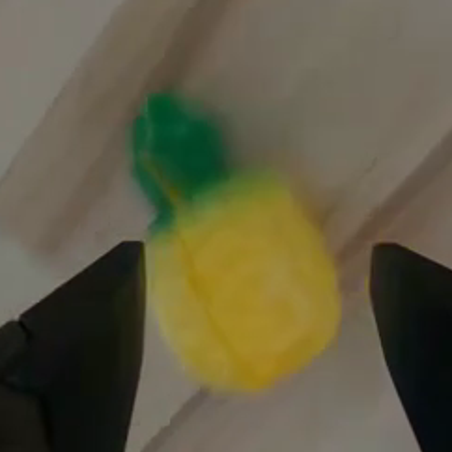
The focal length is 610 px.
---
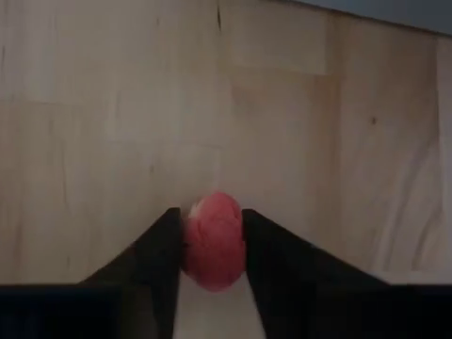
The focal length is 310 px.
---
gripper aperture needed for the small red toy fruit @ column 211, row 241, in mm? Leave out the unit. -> 18
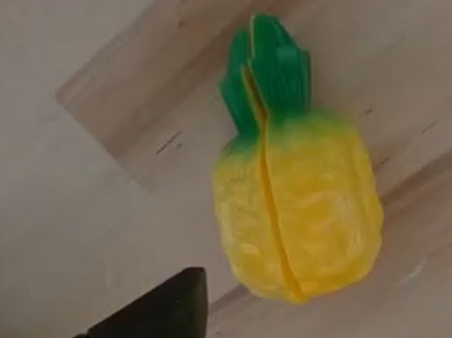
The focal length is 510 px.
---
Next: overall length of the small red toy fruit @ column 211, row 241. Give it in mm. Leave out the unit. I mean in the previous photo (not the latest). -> 31
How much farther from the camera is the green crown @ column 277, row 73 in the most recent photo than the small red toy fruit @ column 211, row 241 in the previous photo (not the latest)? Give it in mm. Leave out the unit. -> 42
